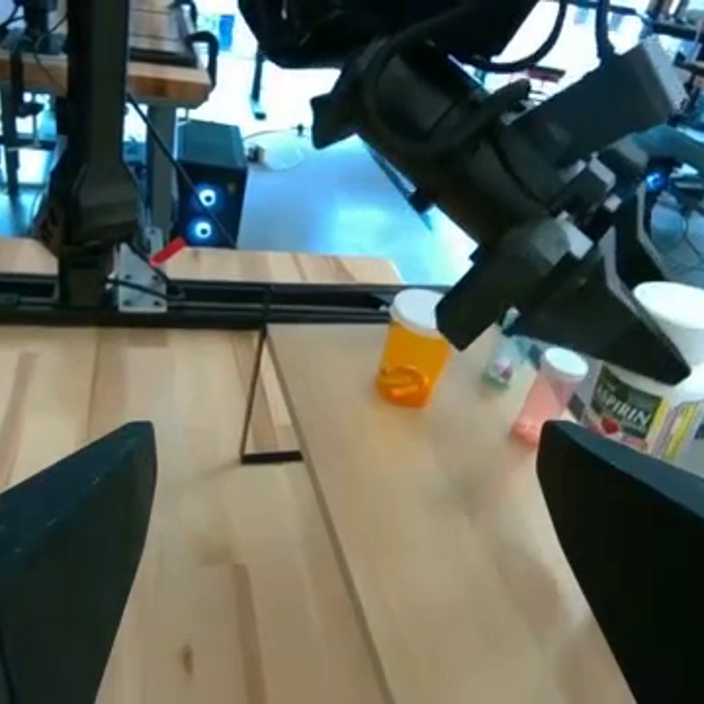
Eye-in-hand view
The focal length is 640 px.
Robot, how far forward along the tool axis is the white cap @ column 695, row 315 from your fingertips in centimetres? Leave out the unit.
=> 17
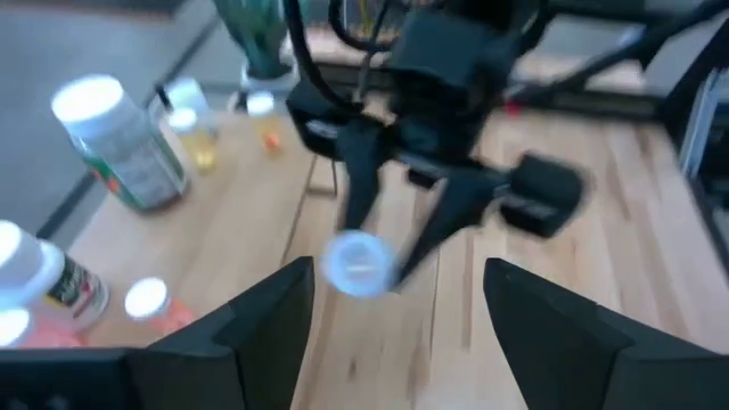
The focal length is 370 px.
Robot, how far forward along the tool axis is the bottle @ column 117, row 140 from your fingertips in centimetres? Leave out the unit.
=> 19
